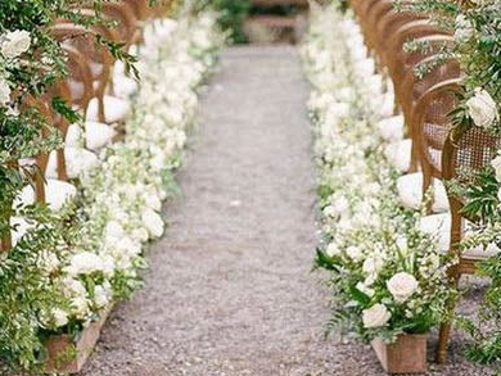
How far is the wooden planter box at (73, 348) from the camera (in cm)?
519.5
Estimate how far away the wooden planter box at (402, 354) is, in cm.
518.0
